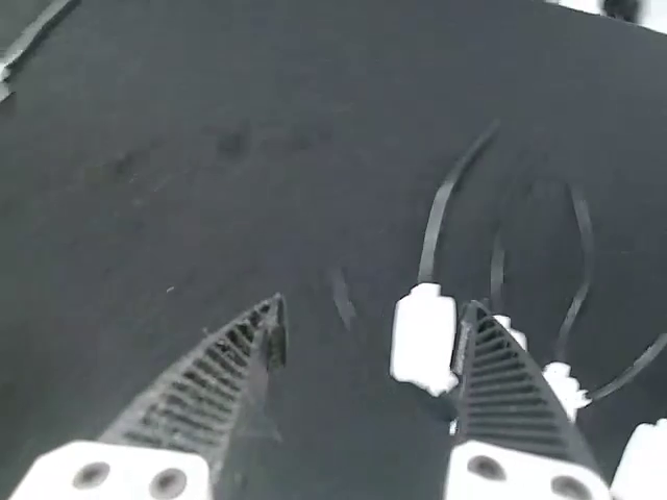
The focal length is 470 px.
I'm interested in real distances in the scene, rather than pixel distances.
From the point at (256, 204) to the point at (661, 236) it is 10.0 inches.
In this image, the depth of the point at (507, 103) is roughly 12.0 inches.
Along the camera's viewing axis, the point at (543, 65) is 12.2 inches out.
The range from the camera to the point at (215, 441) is 3.2 inches.
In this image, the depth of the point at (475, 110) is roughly 12.0 inches.
